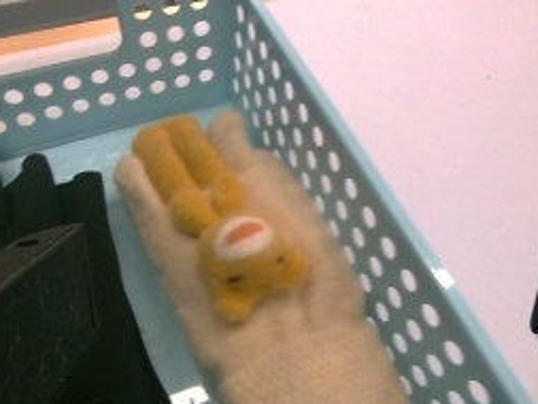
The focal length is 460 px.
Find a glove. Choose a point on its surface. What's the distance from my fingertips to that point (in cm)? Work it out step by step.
Where the fingertips would meet: at (326, 281), depth: about 11.2 cm
Glove: at (298, 366), depth: about 17.4 cm
Ahead = object depth - fingertip depth = 17.4 - 11.2 = 6.2 cm
Right of the fingertips: about -0.5 cm
Down from the fingertips: about 3.6 cm
Straight-line distance = sqrt(ahead^2 + right^2 + down^2) = sqrt(6.2^2 + (-0.5)^2 + 3.6^2) = 7.2 cm
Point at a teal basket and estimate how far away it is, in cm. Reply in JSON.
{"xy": [200, 58], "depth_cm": 26.9}
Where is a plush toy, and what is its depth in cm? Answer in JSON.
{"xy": [251, 264], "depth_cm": 17.4}
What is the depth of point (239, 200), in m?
0.205
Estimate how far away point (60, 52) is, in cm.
29.7
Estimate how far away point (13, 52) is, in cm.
29.5
